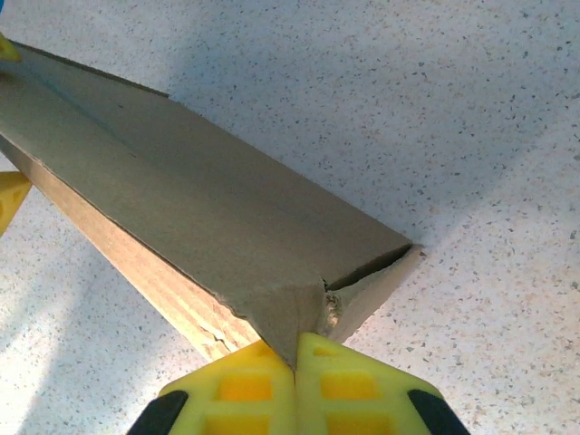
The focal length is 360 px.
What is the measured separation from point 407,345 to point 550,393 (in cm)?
8.6

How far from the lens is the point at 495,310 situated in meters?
0.234

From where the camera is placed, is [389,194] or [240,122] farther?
[240,122]

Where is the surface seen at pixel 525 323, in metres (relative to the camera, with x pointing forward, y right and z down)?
(0.226, 0.151, 0.066)

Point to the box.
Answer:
[208, 199]

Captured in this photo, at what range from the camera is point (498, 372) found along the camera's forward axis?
226 mm

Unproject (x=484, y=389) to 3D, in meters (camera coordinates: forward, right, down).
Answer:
(0.227, 0.125, 0.109)

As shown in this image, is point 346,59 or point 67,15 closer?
point 346,59

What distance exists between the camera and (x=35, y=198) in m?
0.416

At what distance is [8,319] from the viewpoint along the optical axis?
1.297 feet

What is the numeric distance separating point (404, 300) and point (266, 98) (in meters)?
0.213

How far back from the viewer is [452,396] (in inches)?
9.16

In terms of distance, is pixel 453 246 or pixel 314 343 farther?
pixel 453 246

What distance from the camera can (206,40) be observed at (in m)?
0.367

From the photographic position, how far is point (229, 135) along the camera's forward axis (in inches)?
12.88

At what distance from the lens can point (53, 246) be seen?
0.391 m

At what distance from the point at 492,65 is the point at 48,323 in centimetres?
47.9
